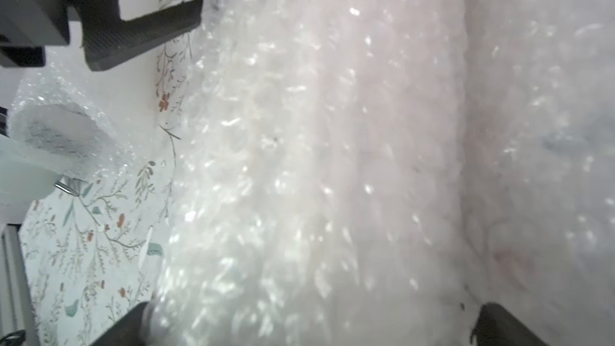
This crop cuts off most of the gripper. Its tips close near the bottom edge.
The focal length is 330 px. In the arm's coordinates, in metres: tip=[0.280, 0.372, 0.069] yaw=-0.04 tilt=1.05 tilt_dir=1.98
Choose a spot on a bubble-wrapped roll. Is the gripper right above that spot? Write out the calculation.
Bubble-wrapped roll: at (59, 135)
Going straight down, the gripper lands at: (322, 325)
Gap right in the picture ≈ -0.276 m
Gap up in the picture ≈ 0.125 m
Picture right, in the arm's axes = (cos(yaw), sin(yaw)) = (cos(-0.04), sin(-0.04)) = (0.999, -0.040)
Picture up, in the arm's axes = (-sin(yaw), cos(yaw)) = (0.040, 0.999)
Move = gap right × picture right + gap up × picture up = -0.276 × (0.999, -0.040) + 0.125 × (0.040, 0.999) = (-0.271, 0.136) m
Goal = tip + move = (0.280, 0.372) + (-0.271, 0.136) = (0.009, 0.508) m
Length of the move = √((-0.271)² + 0.136²) = 0.303 m
Lined up (within 0.02 m)? 0.303 ≥ 0.02, so no
